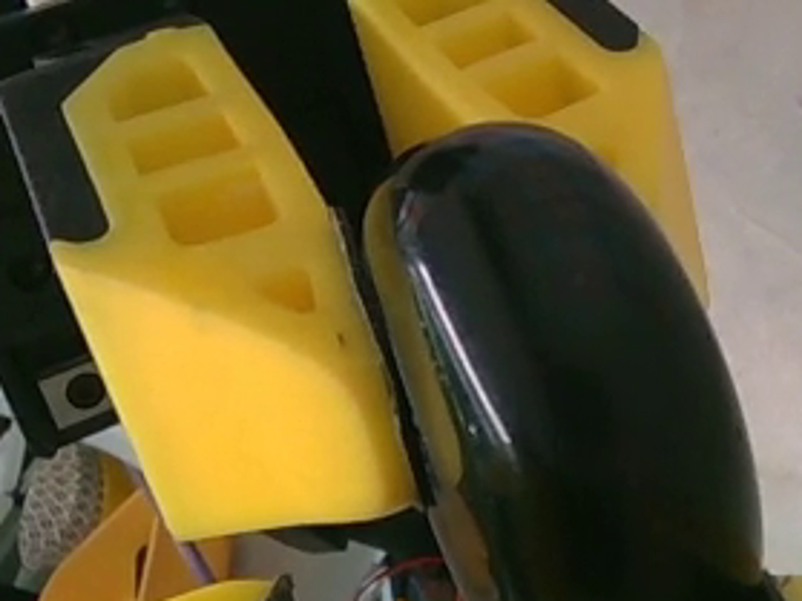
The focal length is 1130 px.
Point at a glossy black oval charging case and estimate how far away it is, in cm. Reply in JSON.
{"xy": [573, 395], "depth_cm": 8.3}
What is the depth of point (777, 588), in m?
0.084
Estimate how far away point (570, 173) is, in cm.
9.3
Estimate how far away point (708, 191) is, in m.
0.532
